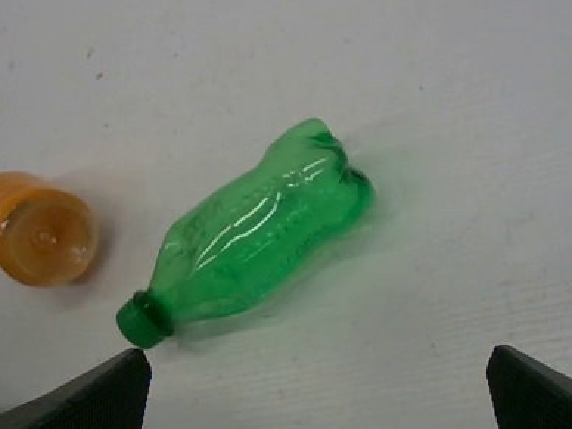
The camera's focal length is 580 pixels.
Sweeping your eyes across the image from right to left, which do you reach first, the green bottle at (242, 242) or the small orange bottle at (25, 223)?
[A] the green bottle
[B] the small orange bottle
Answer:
A
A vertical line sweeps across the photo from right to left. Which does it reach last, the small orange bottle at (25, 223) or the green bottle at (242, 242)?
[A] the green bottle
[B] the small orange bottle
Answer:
B
